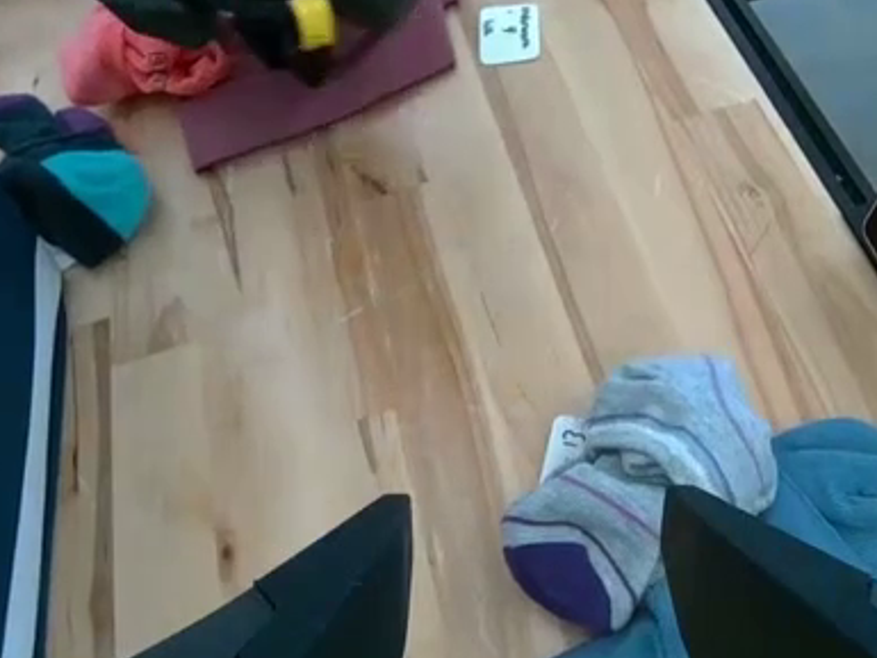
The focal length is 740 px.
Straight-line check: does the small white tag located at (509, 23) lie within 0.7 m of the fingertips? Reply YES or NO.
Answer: YES
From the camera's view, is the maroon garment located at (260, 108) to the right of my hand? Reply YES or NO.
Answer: NO
